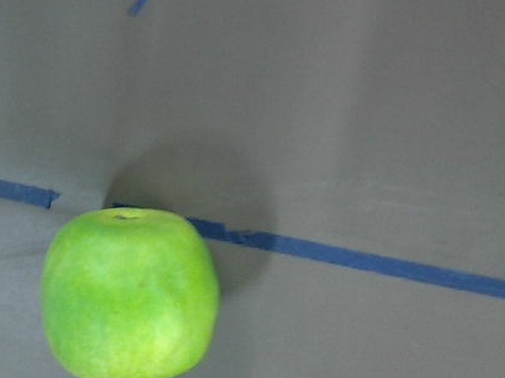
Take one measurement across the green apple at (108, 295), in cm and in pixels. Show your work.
Physical size ~ 7.7 cm
Edge pixels: (41, 295), (218, 295)
Apparent size = 218 - 41 = 177 px
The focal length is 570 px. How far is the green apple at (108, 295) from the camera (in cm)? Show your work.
Distance from the camera = focal length * physical size / apparent size = 570 * 7.7 / 177 = 24.8 cm
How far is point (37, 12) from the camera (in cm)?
27.2
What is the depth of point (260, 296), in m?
0.301
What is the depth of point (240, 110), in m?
0.275
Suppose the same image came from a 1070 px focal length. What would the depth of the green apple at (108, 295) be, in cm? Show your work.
Distance from the camera = focal length * physical size / apparent size = 1070 * 7.7 / 177 = 46.5 cm
